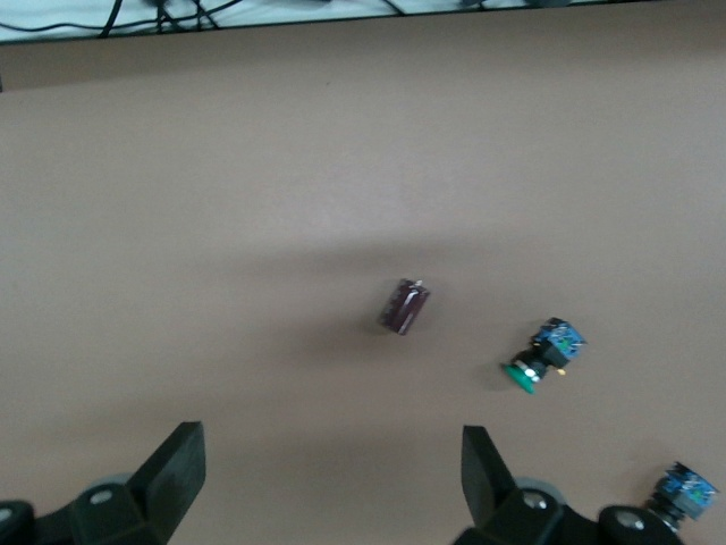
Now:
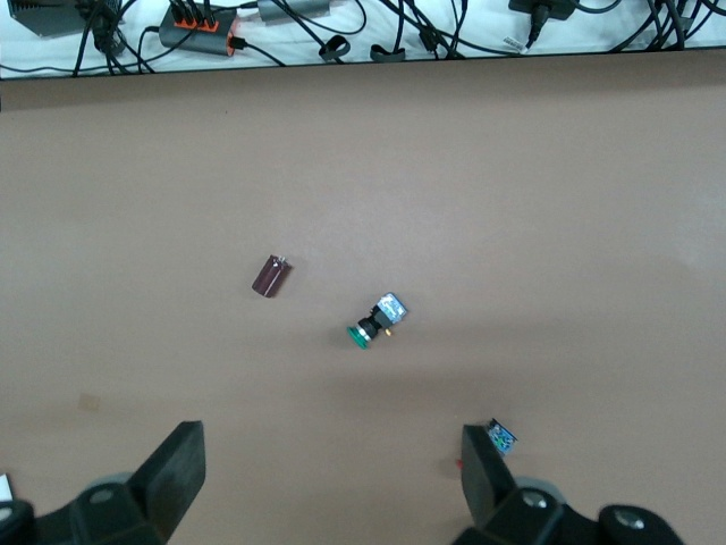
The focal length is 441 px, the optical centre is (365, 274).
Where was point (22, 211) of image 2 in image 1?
[49, 232]
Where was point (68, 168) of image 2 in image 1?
[109, 170]
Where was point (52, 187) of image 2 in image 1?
[89, 198]
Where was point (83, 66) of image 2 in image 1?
[118, 22]
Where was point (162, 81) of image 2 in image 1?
[233, 40]
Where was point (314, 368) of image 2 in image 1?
[458, 416]
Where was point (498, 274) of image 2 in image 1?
[689, 288]
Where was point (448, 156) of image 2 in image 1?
[629, 136]
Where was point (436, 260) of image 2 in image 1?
[611, 274]
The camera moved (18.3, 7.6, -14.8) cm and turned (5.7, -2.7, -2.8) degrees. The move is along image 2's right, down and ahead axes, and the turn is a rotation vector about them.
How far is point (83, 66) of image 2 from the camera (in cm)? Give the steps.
Same point in image 1: (118, 22)
Lens distortion: small
Corrected for the turn = (118, 22) rotated by (-5.7, 2.7, 2.8) degrees = (167, 72)
Parallax in x = 167 - 83 = 84 px
Pixels from centre = 167 - 365 = -198 px
Depth = (focal length * move right - pixels from centre * move ahead) / parallax = (441 * 18.3 - (-198) * (-14.8)) / 84 = (8070.3 - 2930.4) / 84 = 5139.9 / 84 = 61.2 cm
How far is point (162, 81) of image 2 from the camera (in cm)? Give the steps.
Same point in image 1: (233, 40)
Lens distortion: small
Corrected for the turn = (233, 40) rotated by (-5.7, 2.7, 2.8) degrees = (271, 91)
Parallax in x = 271 - 162 = 109 px
Pixels from centre = 271 - 365 = -94 px
Depth = (focal length * move right - pixels from centre * move ahead) / parallax = (441 * 18.3 - (-94) * (-14.8)) / 109 = (8070.3 - 1391.2) / 109 = 6679.1 / 109 = 61.3 cm
